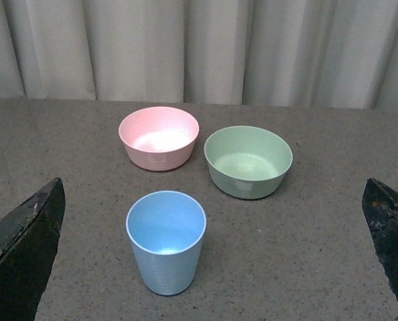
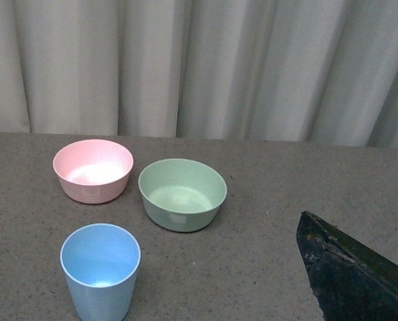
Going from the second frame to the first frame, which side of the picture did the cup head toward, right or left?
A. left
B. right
B
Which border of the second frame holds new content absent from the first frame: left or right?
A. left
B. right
B
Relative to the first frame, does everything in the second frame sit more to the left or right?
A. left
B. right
A
